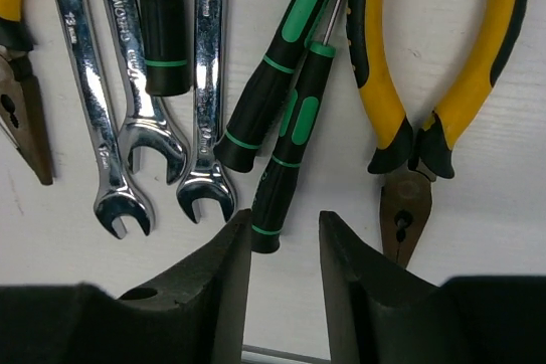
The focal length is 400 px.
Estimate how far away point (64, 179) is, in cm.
20.9
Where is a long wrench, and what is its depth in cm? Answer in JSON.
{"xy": [148, 128], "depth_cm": 18.3}
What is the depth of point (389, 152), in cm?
15.4
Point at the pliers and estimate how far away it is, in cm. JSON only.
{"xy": [411, 159], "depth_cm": 15.9}
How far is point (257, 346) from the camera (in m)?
0.236
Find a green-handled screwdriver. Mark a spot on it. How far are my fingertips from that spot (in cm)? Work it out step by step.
Where the fingertips would meet: pixel (283, 223), depth ≈ 14.9 cm
Green-handled screwdriver: pixel (278, 184), depth ≈ 17.3 cm
Ahead = object depth - fingertip depth = 17.3 - 14.9 = 2.4 cm
Right of the fingertips ≈ -0.3 cm
Down from the fingertips ≈ -1.3 cm
Total distance = √(ahead² + right² + down²) = √(2.4² + (-0.3)² + (-1.3)²) = 2.7 cm
